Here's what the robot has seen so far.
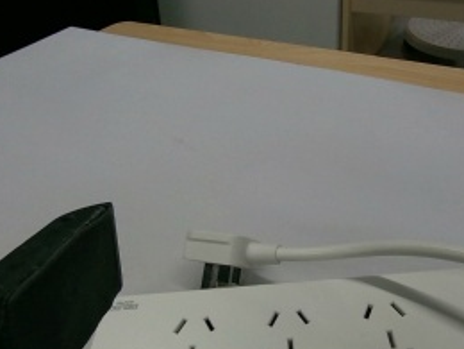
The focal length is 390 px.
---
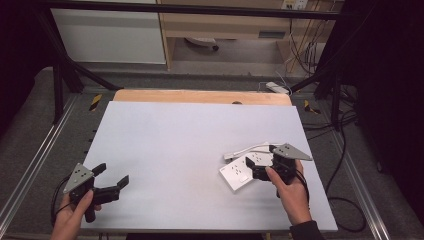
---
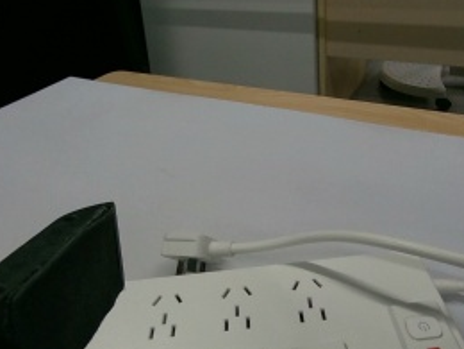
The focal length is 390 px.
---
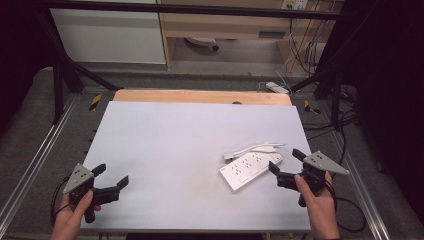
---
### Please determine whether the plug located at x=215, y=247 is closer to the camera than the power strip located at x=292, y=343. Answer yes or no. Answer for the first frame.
No.

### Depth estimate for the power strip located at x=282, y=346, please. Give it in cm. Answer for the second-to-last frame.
About 20.5 cm.

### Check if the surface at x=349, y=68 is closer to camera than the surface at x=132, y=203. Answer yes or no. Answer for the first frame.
No.

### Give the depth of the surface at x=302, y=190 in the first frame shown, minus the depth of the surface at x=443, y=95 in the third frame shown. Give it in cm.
-136.8 cm.

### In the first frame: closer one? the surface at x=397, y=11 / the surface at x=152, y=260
The surface at x=152, y=260.

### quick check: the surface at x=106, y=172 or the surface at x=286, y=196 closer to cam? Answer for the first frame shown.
The surface at x=286, y=196.

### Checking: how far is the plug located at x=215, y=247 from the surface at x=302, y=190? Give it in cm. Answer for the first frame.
About 9.8 cm.

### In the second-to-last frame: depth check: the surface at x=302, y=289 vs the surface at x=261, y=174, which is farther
The surface at x=261, y=174.

